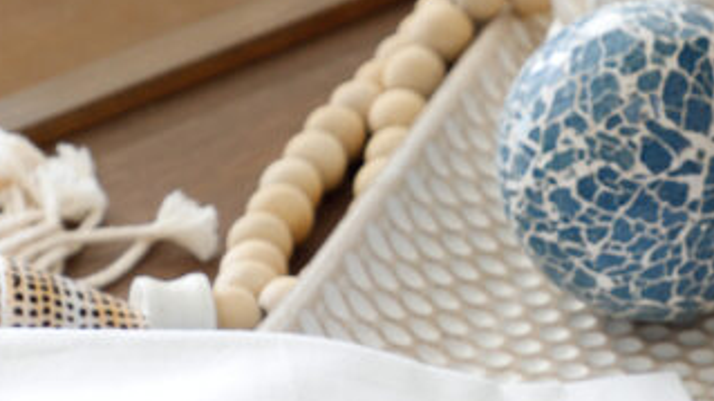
From the viewpoint of this photo, the blue and white mosaic ball at <654, 160> is 1010 mm away.
The distance between the camera and the wooden bead garland at <446, 41> comes out to 1196 mm.
The direct distance between the blue and white mosaic ball at <654, 160> and the wooden bead garland at <446, 41> works out to 204 mm.
The photo places the spot at <305, 386> at a depth of 978 mm.
Along the camera's viewing axis, the spot at <101, 204> is 1136 mm out.
The estimated depth of the spot at <48, 191> from the camera is 1130 mm.
The spot at <643, 285> and the spot at <101, 204> sit about 214 mm from each other.
